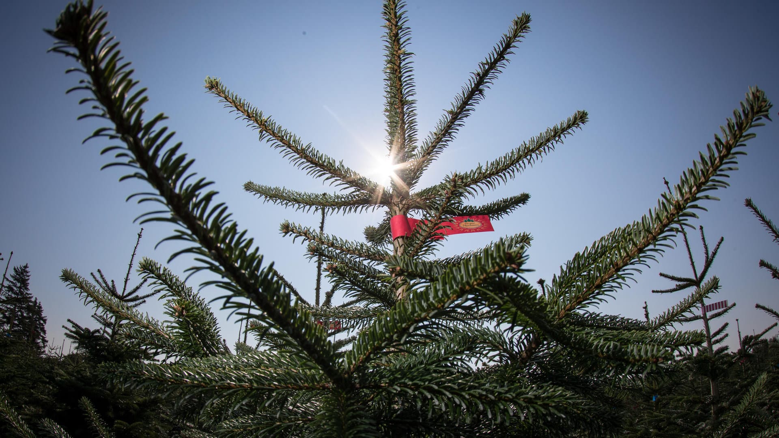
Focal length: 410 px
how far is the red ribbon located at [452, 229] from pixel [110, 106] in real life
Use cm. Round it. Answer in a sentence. Going straight from pixel [110, 106] to the red ribbon located at [452, 229] covers 42 cm.
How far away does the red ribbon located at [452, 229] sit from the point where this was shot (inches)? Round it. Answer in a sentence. The camera sees the red ribbon located at [452, 229] at a depth of 22 in.
